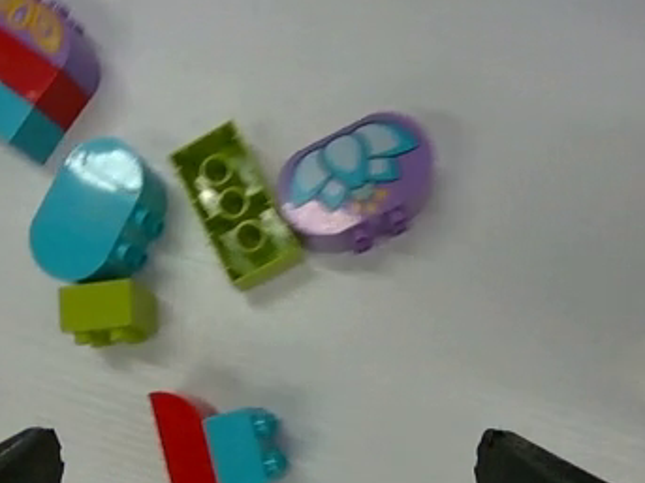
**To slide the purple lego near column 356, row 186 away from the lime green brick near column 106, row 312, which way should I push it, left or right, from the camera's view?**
right

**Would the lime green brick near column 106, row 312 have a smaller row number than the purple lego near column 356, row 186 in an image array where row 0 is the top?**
no

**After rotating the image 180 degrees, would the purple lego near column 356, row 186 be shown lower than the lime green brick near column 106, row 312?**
yes

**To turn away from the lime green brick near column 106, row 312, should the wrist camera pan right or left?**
right

